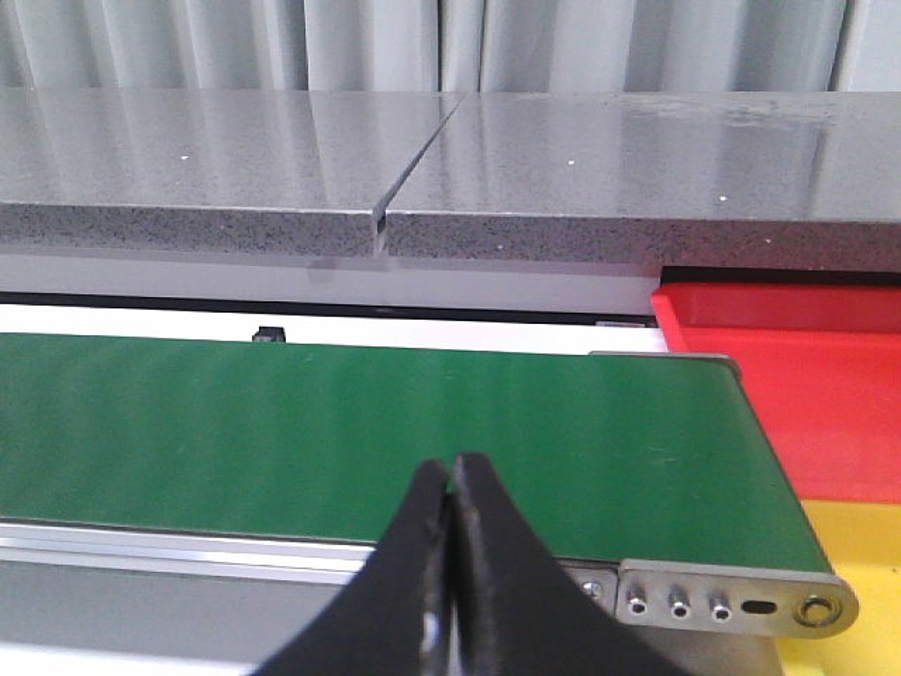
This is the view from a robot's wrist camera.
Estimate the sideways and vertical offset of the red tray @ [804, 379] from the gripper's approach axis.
9.6 inches right and 5.4 inches down
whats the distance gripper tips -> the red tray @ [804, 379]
17.5 inches
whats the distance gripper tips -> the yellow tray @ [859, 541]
11.7 inches
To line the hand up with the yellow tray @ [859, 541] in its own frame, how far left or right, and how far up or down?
7.5 inches right and 5.6 inches down
